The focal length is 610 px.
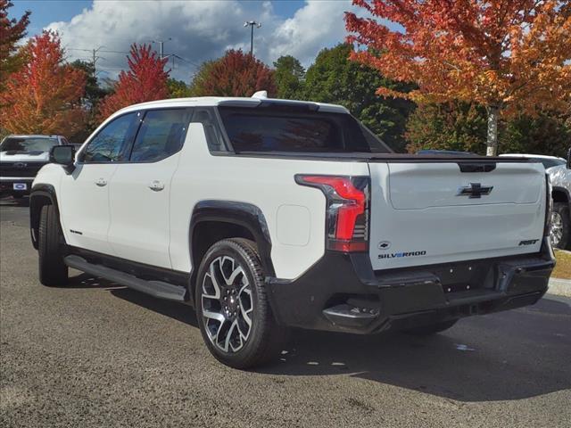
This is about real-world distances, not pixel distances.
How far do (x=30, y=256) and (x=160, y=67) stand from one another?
2435 cm

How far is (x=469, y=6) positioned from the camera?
28.1 ft

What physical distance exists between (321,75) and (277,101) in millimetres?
48322

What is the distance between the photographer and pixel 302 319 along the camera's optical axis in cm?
361

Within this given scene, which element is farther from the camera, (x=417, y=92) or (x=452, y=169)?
(x=417, y=92)

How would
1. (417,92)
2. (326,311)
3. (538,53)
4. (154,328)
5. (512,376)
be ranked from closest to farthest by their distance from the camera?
(326,311), (512,376), (154,328), (538,53), (417,92)

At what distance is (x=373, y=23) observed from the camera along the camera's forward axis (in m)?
10.2

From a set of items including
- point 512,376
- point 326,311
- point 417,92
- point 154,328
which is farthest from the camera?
point 417,92

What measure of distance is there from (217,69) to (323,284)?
3123 centimetres

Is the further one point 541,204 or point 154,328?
point 154,328

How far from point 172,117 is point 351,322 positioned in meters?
2.45

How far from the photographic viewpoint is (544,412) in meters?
3.55

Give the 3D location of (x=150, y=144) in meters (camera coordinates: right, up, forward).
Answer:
(-1.13, 0.58, 5.11)

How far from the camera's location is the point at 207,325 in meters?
4.27

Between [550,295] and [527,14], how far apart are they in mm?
4282

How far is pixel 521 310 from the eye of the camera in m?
6.01

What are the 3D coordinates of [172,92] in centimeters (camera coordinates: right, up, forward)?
(-1049, 1131, 5688)

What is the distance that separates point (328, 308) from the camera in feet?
11.5

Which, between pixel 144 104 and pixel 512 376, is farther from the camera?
pixel 144 104

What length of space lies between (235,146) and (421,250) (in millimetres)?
1770

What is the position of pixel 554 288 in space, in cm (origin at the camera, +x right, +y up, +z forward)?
(307, -85, 698)

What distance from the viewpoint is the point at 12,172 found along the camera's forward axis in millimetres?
15406

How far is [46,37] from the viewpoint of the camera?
29688 millimetres
